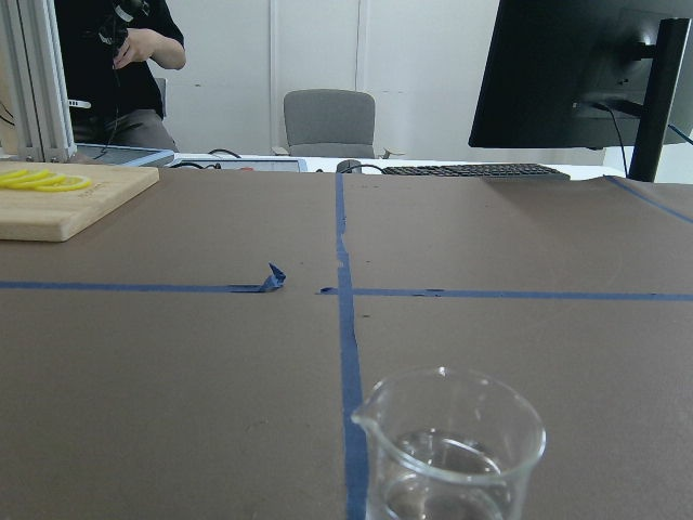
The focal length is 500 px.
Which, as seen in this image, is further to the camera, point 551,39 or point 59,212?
point 551,39

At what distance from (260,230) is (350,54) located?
2.200 m

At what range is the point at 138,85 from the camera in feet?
5.450

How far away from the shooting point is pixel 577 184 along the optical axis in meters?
0.723

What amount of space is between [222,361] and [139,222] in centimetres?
26.8

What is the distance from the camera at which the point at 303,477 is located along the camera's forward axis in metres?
0.200

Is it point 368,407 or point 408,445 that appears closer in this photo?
point 408,445

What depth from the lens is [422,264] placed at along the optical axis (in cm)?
41.5

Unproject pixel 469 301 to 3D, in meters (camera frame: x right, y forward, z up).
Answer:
(0.086, 0.355, -0.031)

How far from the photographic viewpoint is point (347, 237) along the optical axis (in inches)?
18.54

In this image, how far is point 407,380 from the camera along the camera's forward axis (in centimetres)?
26.3

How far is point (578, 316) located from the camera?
1.112 ft

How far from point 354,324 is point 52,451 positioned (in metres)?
0.172

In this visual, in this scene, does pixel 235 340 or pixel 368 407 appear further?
pixel 235 340

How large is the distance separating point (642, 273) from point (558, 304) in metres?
0.116

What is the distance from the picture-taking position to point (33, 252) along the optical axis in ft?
1.329

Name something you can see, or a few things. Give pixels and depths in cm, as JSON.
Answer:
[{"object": "plain white wall", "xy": [422, 65], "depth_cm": 249.6}]

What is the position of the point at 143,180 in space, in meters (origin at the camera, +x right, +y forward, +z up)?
(-0.239, 0.587, 0.091)
